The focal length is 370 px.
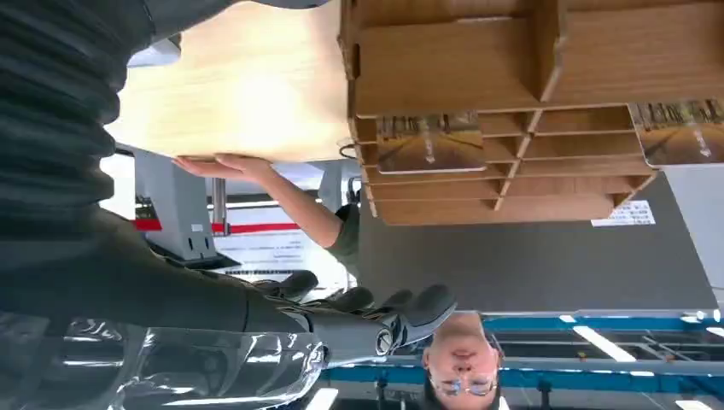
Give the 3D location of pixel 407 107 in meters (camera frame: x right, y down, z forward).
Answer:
(0.024, -0.054, 0.197)

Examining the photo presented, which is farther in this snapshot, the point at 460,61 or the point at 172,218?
the point at 172,218

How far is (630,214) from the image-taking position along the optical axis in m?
0.39

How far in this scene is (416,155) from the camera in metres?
0.19

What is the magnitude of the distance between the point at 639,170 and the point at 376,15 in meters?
0.19

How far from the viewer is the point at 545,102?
187 millimetres

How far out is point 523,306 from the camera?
37.7 cm

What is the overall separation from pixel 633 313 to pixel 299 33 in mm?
395

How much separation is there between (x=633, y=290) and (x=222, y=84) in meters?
0.44

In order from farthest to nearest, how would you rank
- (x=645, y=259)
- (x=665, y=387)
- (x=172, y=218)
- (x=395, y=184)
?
(x=665, y=387), (x=172, y=218), (x=645, y=259), (x=395, y=184)

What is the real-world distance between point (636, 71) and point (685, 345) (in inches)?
193.28

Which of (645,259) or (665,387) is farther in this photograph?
(665,387)

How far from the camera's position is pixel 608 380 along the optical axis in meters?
3.72

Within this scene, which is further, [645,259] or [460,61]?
[645,259]

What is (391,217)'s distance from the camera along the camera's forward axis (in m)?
0.31

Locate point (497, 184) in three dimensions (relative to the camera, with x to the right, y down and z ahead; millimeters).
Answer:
(100, -18, 274)

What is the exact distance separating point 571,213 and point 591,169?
0.196 ft

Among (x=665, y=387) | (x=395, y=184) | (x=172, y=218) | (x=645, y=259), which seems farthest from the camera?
(x=665, y=387)

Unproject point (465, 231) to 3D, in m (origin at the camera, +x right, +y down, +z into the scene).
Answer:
(0.113, 0.025, 0.407)

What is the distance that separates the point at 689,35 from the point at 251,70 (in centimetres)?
28.5

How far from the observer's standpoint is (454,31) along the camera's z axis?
0.20 meters

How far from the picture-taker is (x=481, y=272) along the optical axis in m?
0.39

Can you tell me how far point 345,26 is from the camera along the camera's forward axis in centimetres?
19.5
